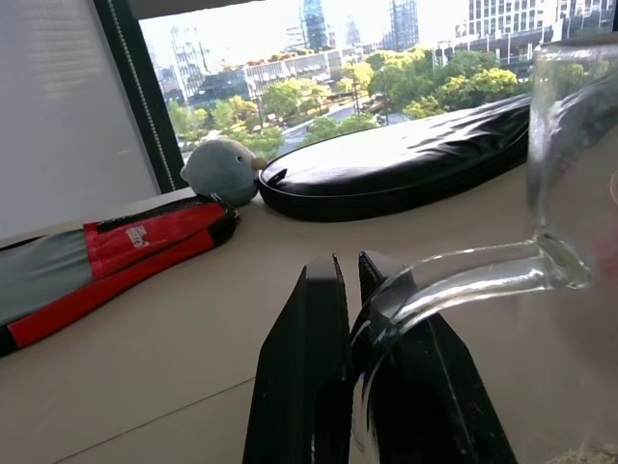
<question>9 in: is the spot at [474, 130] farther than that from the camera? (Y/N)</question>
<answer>Y</answer>
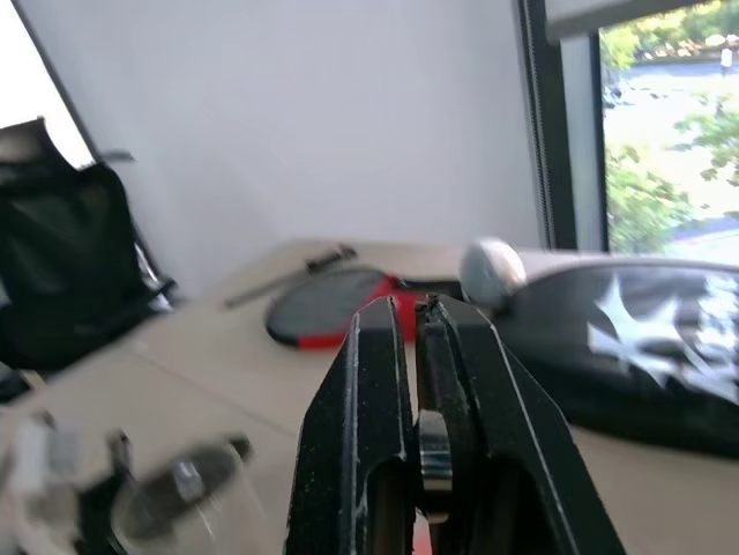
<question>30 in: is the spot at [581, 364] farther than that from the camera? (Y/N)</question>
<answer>N</answer>
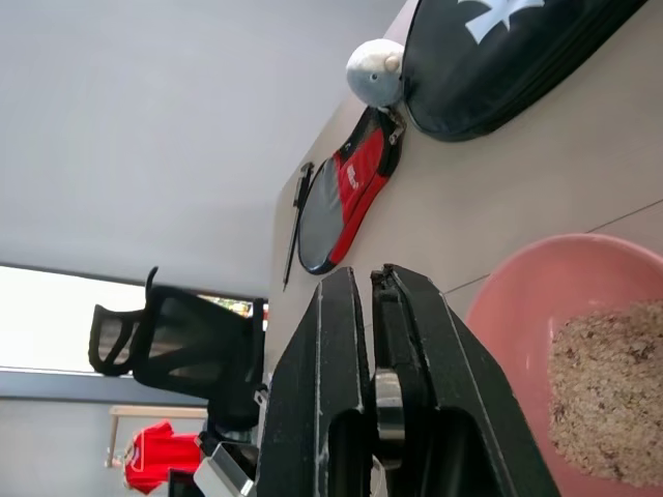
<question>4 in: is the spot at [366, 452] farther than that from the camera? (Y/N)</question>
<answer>N</answer>
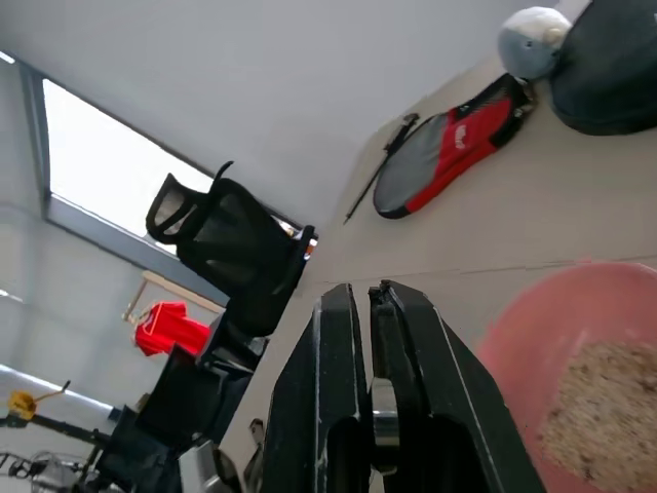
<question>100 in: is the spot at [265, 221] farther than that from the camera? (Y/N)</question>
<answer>N</answer>
